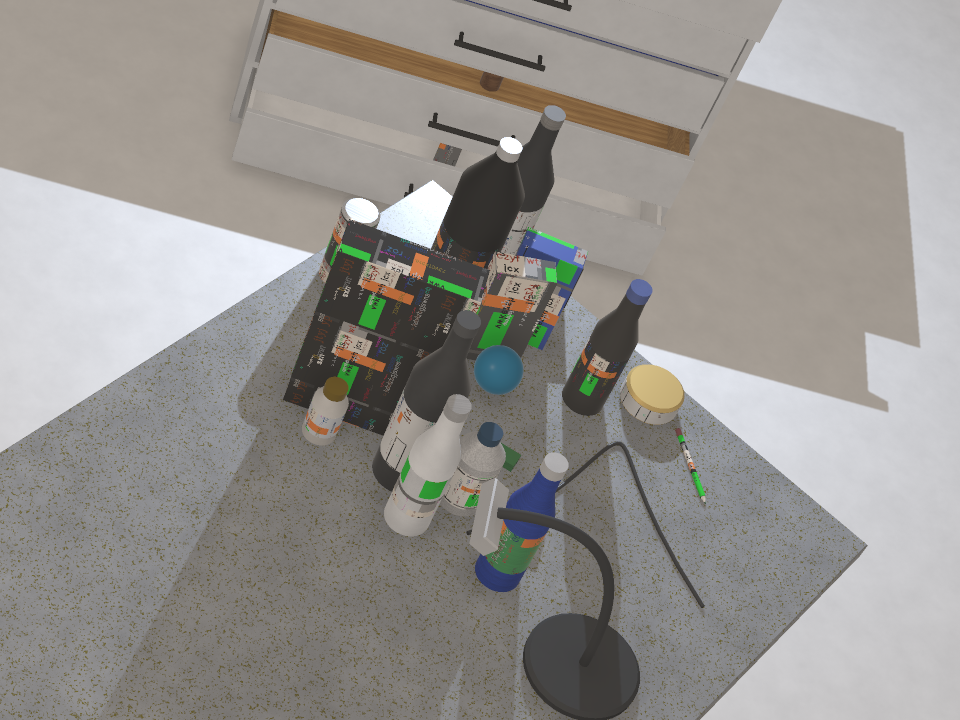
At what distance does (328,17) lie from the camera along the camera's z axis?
378.9cm

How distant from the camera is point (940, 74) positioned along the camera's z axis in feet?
15.695

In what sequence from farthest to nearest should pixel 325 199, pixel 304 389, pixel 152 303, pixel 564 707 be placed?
1. pixel 325 199
2. pixel 152 303
3. pixel 304 389
4. pixel 564 707

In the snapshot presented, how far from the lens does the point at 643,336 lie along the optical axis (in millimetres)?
3965

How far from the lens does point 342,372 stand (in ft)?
8.897

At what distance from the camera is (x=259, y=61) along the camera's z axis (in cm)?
389.7

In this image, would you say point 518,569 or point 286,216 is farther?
point 286,216

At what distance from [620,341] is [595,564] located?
0.964 ft

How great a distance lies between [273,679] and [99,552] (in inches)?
10.14

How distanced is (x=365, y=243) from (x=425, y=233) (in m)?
0.468

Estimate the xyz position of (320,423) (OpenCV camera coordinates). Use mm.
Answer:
(-201, 80, 2710)

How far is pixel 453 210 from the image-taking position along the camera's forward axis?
2812 mm

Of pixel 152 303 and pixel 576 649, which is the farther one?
pixel 152 303

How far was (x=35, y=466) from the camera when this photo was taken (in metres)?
2.588

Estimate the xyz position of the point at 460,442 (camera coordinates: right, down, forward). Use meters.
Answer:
(-0.024, 0.103, 2.683)

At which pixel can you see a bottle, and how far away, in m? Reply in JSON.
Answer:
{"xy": [606, 353], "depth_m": 2.821}

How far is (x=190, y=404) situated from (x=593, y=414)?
0.557 m

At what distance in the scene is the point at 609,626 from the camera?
2.672 meters
